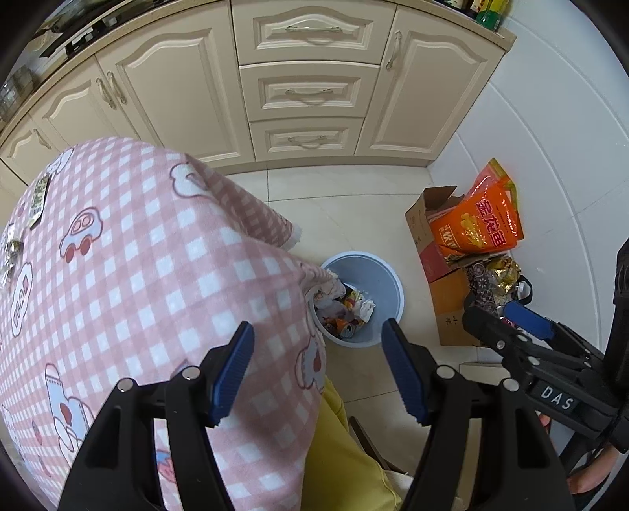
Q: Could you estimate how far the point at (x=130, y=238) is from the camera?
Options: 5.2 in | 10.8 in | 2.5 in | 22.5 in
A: 5.2 in
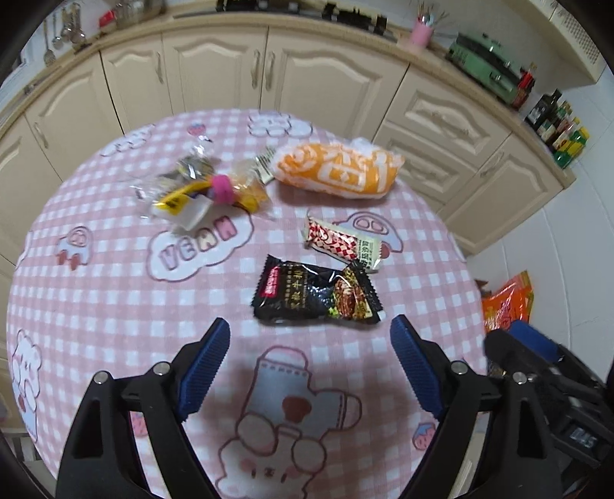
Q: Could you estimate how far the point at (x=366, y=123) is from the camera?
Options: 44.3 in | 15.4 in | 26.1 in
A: 26.1 in
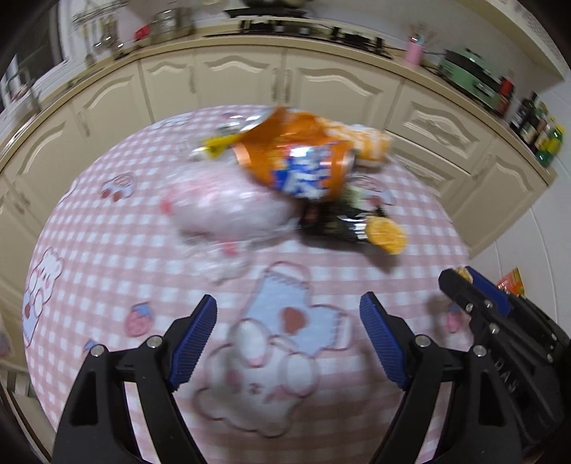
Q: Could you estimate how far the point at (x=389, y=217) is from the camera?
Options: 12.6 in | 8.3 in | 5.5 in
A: 8.3 in
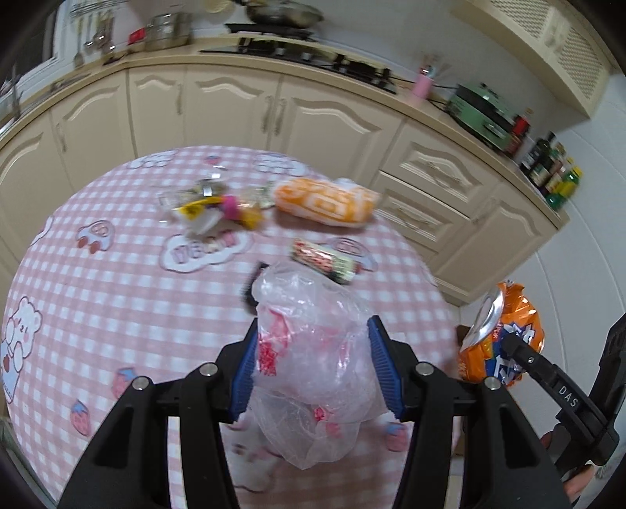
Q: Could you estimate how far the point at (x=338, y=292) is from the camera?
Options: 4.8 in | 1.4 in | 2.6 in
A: 4.8 in
